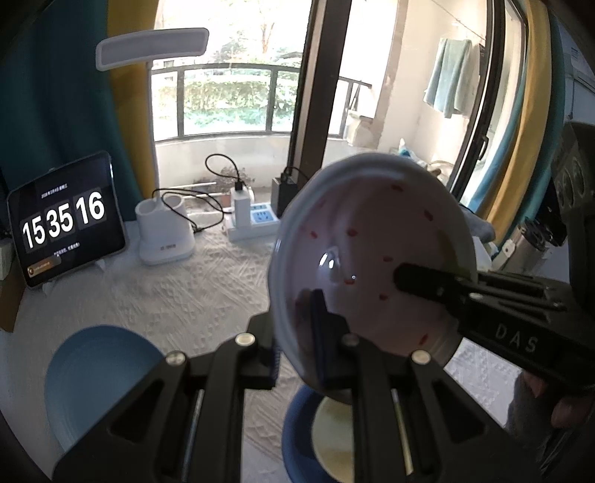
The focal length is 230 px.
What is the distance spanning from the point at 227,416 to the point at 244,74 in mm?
1813

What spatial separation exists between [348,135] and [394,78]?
0.783 m

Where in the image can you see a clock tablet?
(67,223)

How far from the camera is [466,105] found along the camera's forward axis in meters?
1.061

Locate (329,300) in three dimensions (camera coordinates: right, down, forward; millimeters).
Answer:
(21, 37, 134)

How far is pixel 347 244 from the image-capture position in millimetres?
141

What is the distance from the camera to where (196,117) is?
1439 mm

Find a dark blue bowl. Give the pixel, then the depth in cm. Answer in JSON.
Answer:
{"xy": [297, 434], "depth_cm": 11.9}

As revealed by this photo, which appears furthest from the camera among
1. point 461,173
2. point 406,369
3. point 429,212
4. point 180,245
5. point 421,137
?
point 421,137

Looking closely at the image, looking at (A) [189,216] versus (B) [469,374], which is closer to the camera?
(B) [469,374]

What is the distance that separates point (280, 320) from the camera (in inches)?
3.29

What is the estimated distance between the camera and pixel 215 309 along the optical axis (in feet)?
0.923

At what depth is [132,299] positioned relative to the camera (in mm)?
258

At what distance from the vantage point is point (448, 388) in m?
0.047

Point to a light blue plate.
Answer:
(100, 379)

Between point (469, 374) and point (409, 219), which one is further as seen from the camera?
point (469, 374)

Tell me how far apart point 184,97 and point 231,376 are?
1826mm

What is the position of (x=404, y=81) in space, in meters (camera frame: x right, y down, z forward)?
(1.076, -1.573, 1.664)

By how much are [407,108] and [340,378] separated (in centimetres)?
258.6

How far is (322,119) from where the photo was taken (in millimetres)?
470
